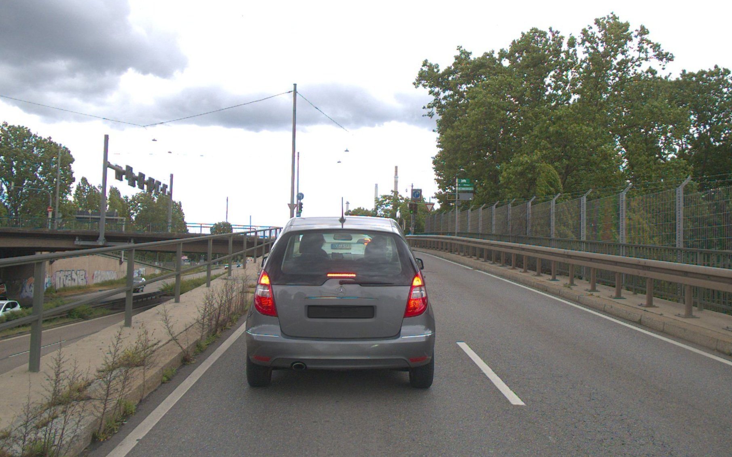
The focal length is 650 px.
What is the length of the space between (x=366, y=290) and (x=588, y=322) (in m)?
6.14

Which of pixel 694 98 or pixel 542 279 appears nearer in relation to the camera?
pixel 542 279

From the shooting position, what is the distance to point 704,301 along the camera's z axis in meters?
11.1

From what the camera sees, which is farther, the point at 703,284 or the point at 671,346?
the point at 703,284

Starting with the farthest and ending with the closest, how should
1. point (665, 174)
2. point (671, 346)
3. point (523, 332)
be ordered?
point (665, 174) → point (523, 332) → point (671, 346)

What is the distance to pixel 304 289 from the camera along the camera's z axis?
571 centimetres

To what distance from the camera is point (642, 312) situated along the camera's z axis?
35.2 feet

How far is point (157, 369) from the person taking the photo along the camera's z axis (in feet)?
19.0

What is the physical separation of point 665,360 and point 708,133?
6005 cm

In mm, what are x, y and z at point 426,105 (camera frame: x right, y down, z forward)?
(4100, -7901, 43879)

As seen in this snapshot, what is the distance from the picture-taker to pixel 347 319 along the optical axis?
571cm

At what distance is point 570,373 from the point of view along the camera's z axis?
6.90 m

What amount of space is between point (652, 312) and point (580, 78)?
32.2 metres

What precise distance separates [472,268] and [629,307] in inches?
460

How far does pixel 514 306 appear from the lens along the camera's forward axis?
12.4 meters

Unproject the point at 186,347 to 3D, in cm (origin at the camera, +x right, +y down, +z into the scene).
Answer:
(-195, 123, 713)

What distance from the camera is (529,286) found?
16.4 meters

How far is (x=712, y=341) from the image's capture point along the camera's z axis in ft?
28.4

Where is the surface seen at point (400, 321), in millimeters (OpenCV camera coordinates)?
(303, 771, 5702)

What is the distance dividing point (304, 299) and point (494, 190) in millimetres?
32248

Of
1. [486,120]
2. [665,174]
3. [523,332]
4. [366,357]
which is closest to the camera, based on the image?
[366,357]

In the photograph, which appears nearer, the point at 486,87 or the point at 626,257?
the point at 626,257

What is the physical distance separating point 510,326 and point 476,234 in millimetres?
19973
